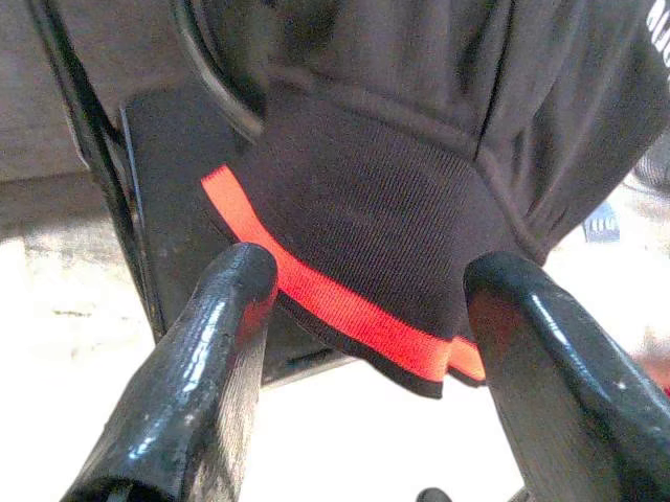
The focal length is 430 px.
the red hem at 345,309 range from camera = 0.118 m
more remote of pixel 535,178 and pixel 459,23 = pixel 535,178
Euclidean distance the red hem at 345,309 to pixel 535,178 = 0.107 m
pixel 378,74 distance to camera = 0.124 m
viewer distance to pixel 52,401 = 0.637 m
pixel 198,290 depth value = 0.078 m
Euclidean pixel 459,23–pixel 536,18 = 0.024 m
